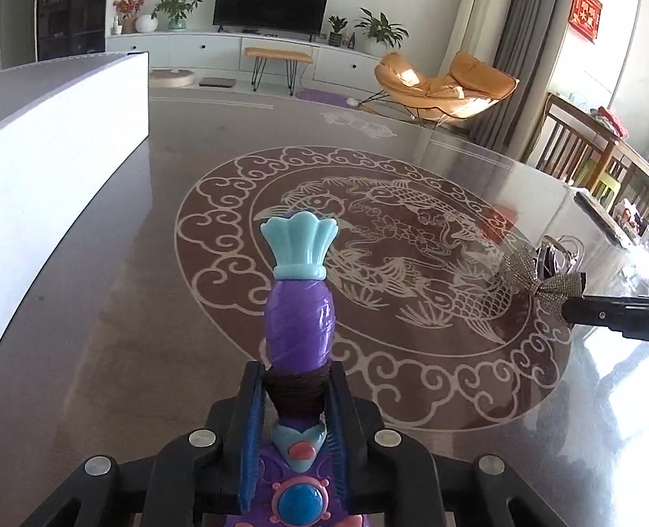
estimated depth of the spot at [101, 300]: 0.167 m
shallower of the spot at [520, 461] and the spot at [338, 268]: The spot at [520, 461]
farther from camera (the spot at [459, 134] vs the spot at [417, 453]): The spot at [459, 134]
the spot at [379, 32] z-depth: 2.296 m
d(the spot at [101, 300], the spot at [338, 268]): 0.152 m
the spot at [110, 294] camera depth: 0.172 m
